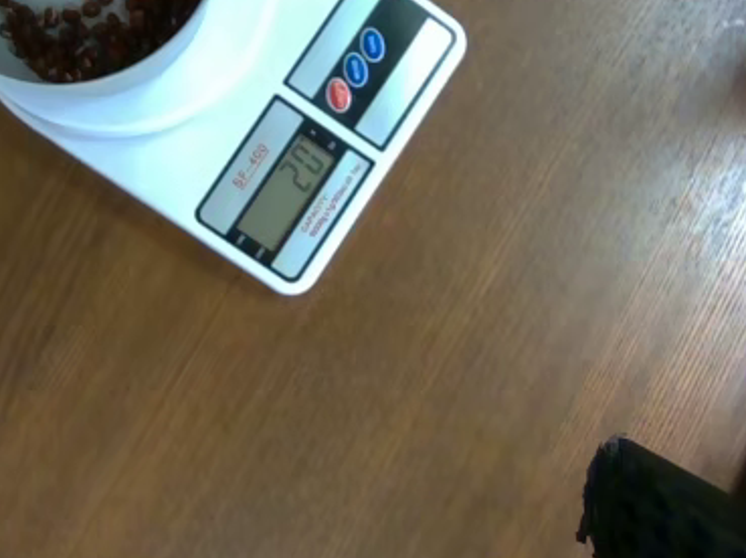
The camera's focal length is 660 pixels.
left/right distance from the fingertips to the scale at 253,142 1.7 cm left, roughly.
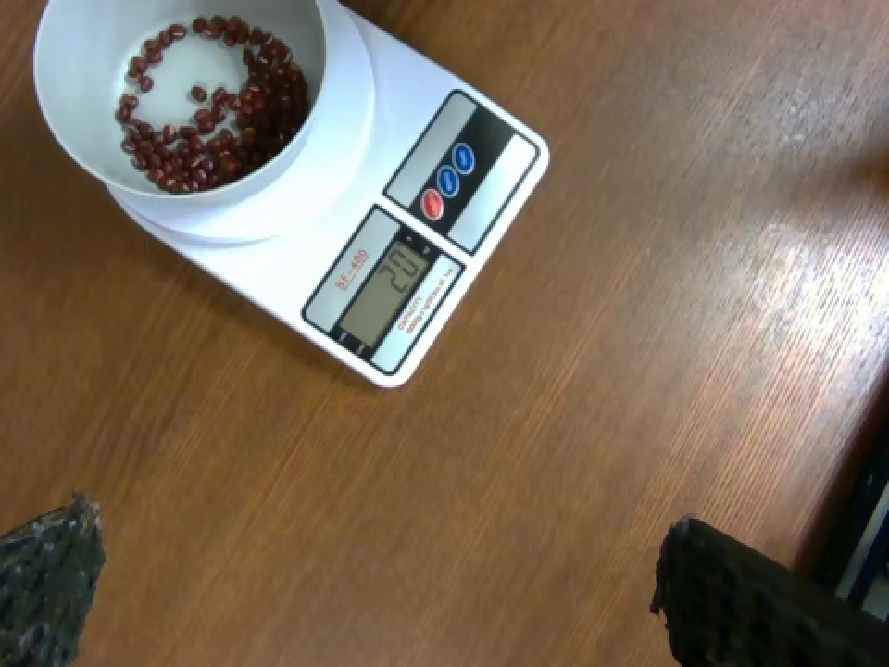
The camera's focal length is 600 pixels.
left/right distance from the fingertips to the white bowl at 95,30 12.9 cm left, roughly.
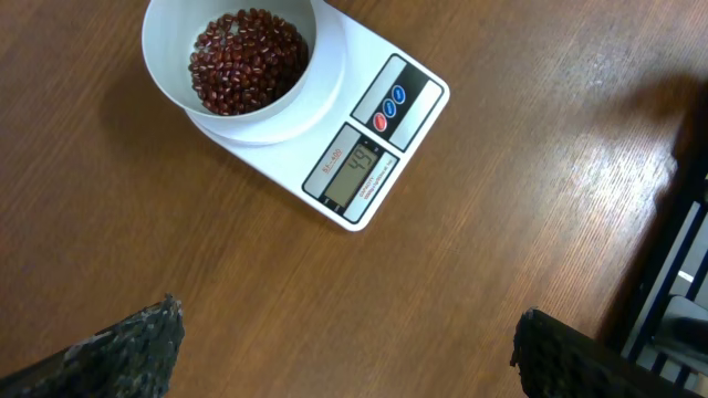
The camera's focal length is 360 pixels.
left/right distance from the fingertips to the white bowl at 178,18 13.0 cm left, roughly.
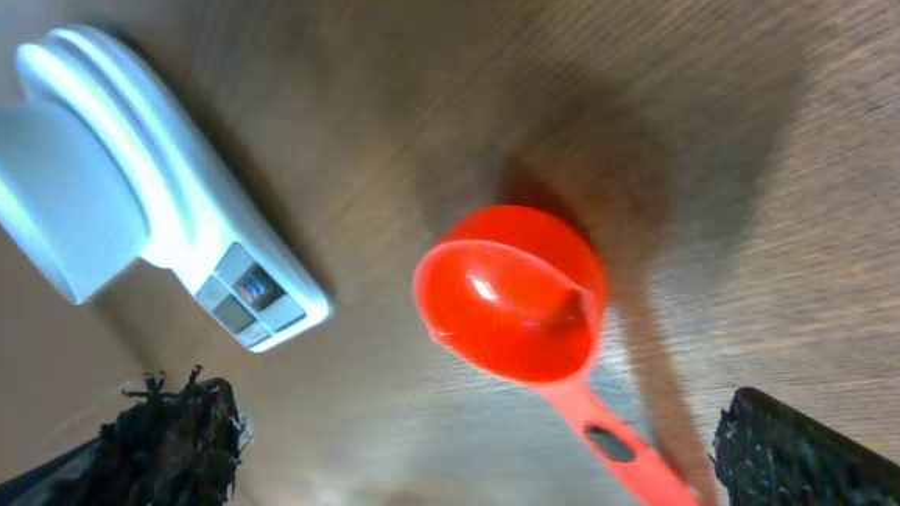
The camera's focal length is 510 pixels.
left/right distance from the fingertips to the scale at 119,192 20.4 cm left, roughly.
